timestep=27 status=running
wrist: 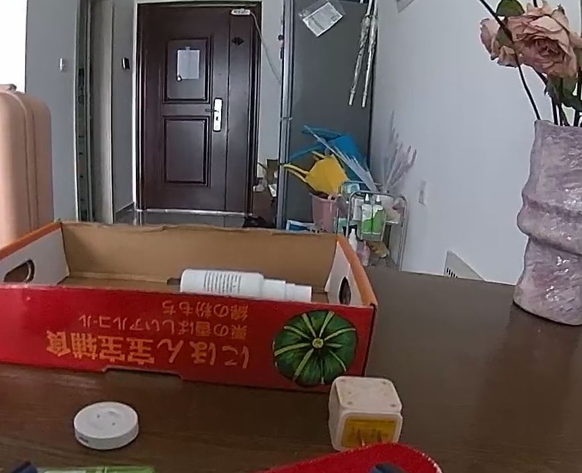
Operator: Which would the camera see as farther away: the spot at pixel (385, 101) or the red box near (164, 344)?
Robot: The spot at pixel (385, 101) is further.
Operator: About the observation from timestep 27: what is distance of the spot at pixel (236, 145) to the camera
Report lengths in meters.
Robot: The spot at pixel (236, 145) sits about 4.84 metres away.
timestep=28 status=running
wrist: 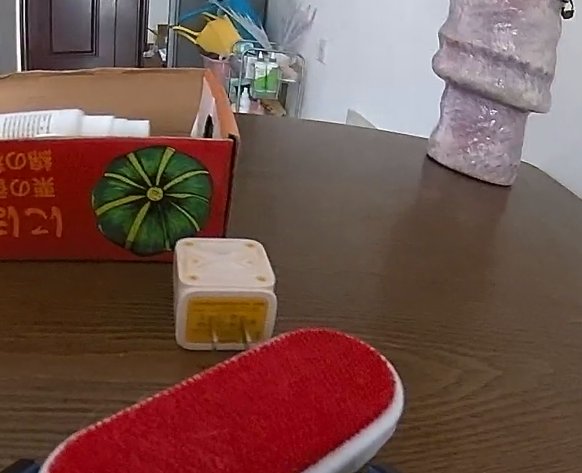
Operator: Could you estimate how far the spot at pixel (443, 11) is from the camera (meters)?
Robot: Close to 1.00 metres.
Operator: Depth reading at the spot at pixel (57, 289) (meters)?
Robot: Around 0.23 metres.
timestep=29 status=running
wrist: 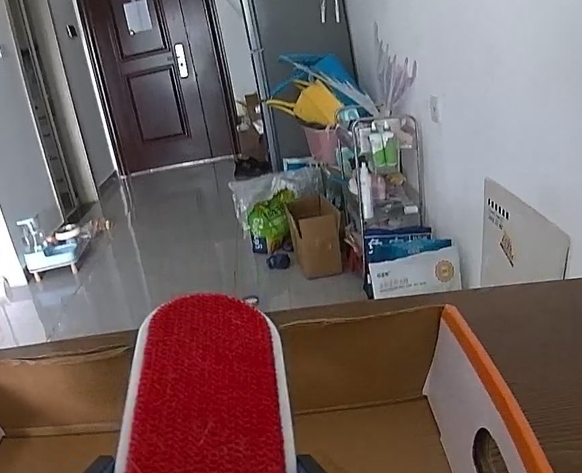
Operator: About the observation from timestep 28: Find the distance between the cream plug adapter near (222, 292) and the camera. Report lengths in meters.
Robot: Approximately 0.19 metres.
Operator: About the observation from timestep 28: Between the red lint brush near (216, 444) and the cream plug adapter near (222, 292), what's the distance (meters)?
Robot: I get 0.08 metres.
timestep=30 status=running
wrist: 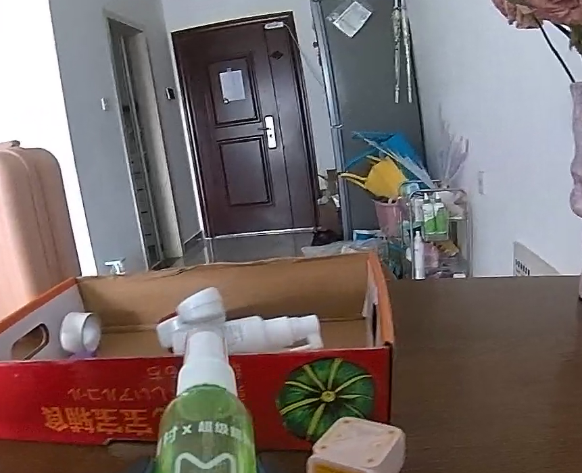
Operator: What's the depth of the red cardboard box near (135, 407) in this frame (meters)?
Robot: Approximately 0.30 metres.
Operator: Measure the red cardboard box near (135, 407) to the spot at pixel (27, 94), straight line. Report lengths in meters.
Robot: 2.90 metres or so.
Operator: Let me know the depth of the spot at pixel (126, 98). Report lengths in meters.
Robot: Depth: 3.69 metres.
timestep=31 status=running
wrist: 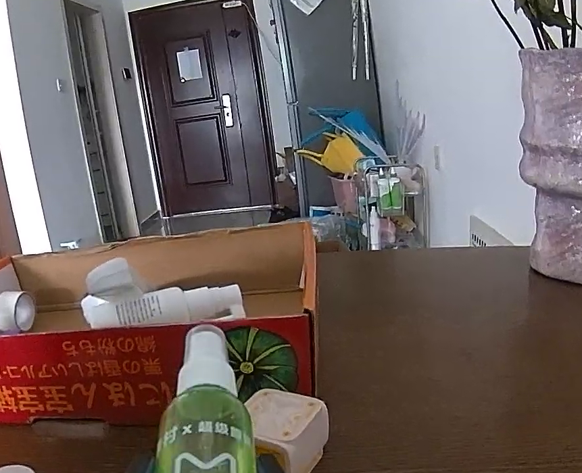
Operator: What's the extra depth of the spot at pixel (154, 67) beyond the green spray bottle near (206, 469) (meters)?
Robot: About 4.50 metres further away.
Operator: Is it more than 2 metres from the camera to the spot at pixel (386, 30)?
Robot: yes
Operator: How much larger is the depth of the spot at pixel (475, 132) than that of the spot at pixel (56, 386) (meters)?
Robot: Roughly 1.13 metres.
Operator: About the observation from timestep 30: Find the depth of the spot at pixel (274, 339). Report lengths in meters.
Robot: Roughly 0.32 metres from the viewpoint.
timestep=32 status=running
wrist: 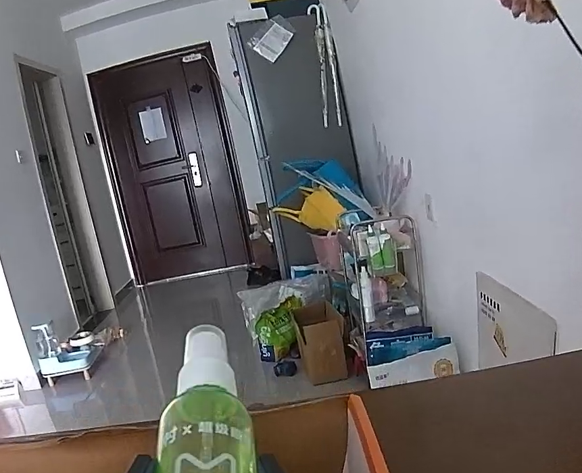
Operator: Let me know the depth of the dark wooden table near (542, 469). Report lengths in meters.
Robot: Somewhere near 0.29 metres.
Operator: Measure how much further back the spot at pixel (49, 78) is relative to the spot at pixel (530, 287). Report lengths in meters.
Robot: Approximately 2.57 metres.
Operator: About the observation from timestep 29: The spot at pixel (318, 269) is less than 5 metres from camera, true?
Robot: yes
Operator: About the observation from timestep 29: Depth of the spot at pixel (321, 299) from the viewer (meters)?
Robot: Looks like 2.02 metres.
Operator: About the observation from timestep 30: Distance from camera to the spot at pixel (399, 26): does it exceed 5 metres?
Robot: no
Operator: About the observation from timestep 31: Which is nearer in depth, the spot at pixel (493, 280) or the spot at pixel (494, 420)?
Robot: The spot at pixel (494, 420).
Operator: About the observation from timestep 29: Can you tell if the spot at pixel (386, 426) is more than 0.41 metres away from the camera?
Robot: no
